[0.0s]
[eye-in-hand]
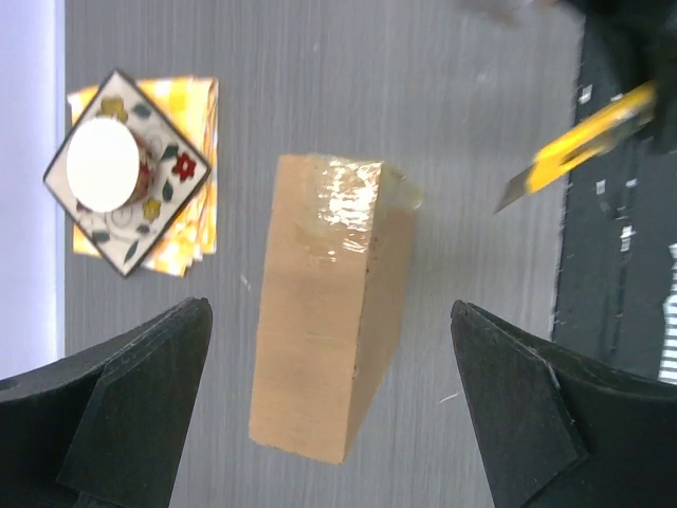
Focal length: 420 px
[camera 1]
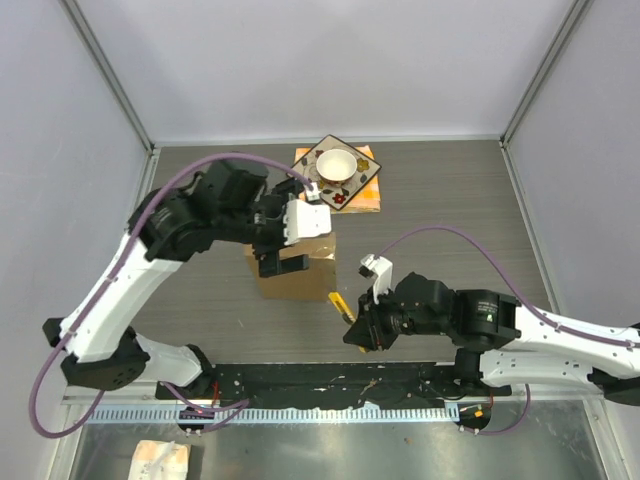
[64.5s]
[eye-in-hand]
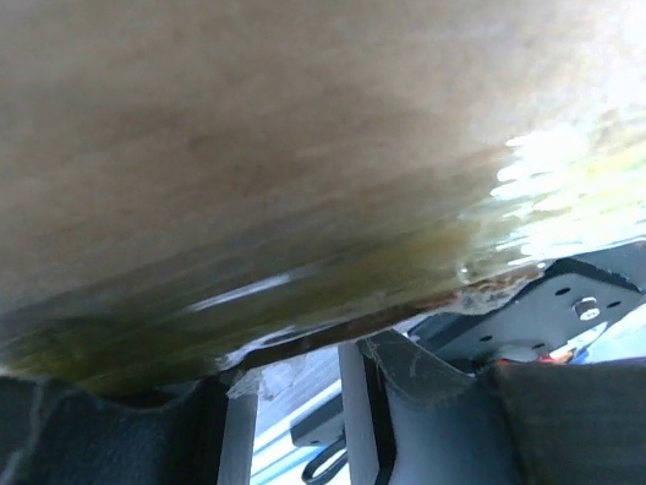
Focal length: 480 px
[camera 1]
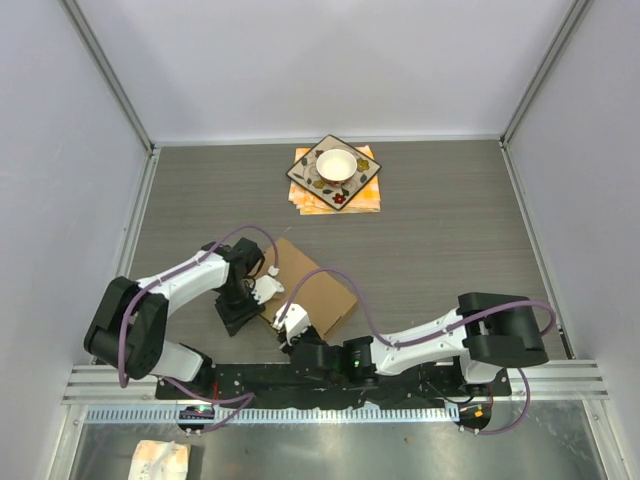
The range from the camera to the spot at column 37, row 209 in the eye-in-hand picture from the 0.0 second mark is 64.1 centimeters.
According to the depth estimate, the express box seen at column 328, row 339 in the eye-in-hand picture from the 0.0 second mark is 24.0 centimeters from the camera.
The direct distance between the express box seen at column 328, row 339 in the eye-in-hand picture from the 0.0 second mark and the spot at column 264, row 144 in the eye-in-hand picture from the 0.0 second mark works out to 36.6 centimeters.
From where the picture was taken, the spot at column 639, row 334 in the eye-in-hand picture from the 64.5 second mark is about 27.1 centimeters away.
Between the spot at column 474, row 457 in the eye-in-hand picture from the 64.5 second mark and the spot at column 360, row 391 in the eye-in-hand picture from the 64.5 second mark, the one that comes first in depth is the spot at column 474, row 457 in the eye-in-hand picture from the 64.5 second mark.
